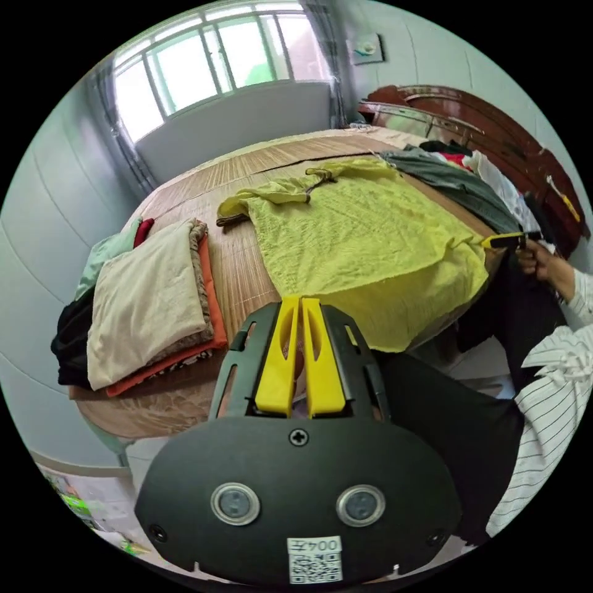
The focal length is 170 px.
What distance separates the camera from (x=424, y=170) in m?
0.495

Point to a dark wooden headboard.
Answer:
[488, 130]

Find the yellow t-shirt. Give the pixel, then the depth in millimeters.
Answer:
[364,241], 355 millimeters

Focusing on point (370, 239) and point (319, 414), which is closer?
point (319, 414)

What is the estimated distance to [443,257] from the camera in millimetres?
301

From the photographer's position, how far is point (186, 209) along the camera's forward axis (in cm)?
59.2

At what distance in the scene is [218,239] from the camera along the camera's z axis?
42.5cm

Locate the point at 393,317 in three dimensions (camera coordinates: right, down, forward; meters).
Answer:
(0.160, 0.026, 0.267)

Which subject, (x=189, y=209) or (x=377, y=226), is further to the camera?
(x=189, y=209)

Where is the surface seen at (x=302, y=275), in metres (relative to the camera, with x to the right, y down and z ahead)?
(0.009, -0.050, 0.323)

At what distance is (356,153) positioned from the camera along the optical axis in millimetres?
714

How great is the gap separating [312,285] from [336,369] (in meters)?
0.241

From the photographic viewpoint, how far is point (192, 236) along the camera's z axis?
12.31 inches

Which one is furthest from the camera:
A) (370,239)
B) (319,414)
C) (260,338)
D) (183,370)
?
(370,239)

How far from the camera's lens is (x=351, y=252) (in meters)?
0.342

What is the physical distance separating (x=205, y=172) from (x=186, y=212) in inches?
26.82

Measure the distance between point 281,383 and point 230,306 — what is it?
265 mm

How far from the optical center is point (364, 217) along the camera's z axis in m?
0.400

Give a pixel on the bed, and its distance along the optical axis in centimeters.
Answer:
(241,272), 34.8 centimeters

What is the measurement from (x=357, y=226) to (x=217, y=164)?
4.232 ft
